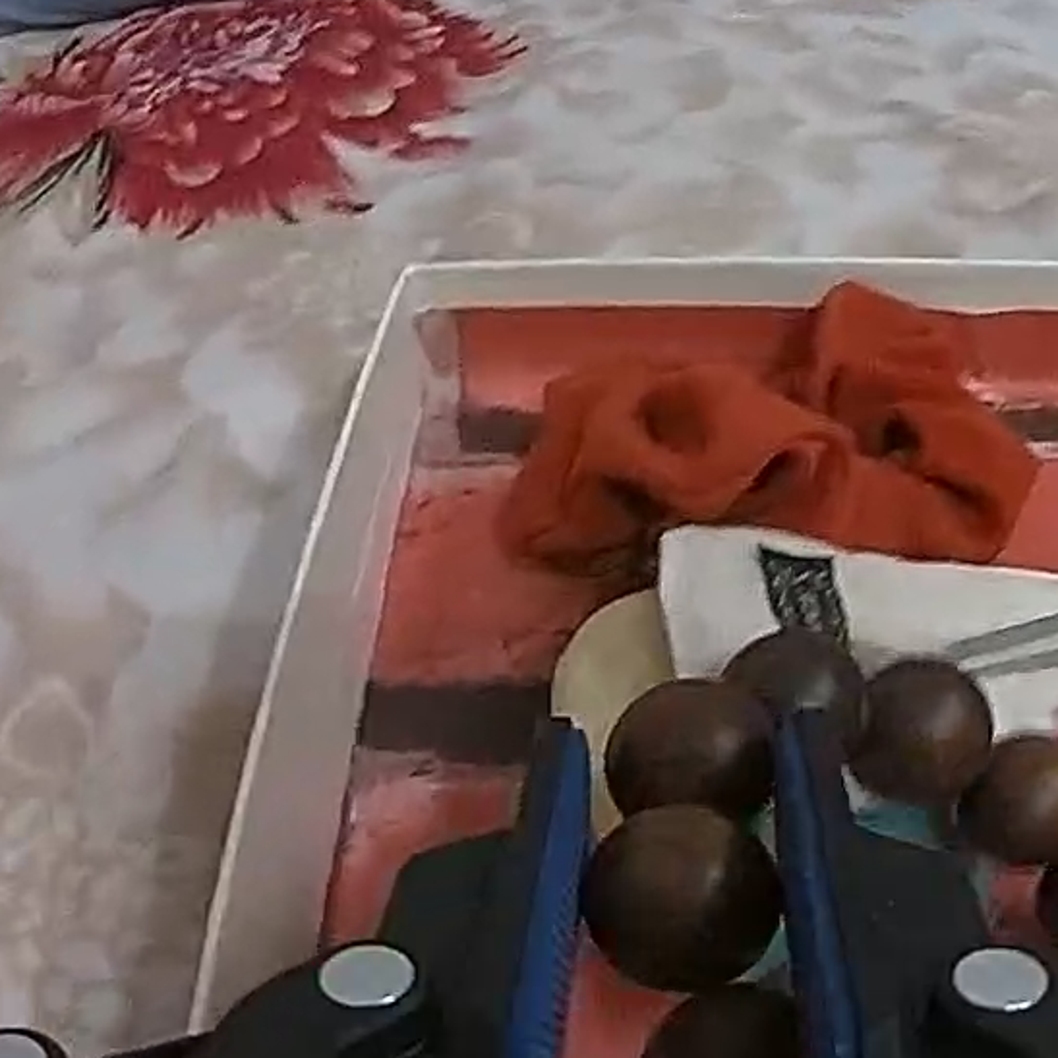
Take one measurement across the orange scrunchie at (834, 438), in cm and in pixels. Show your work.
Physical size ~ 8.5 cm
Edges: (542, 431), (998, 419)
Size in the image = sqrt((998 - 542)**2 + (431 - 419)**2) = 456 px
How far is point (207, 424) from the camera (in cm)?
26.9
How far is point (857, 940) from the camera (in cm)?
8.2
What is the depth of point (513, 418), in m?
0.27
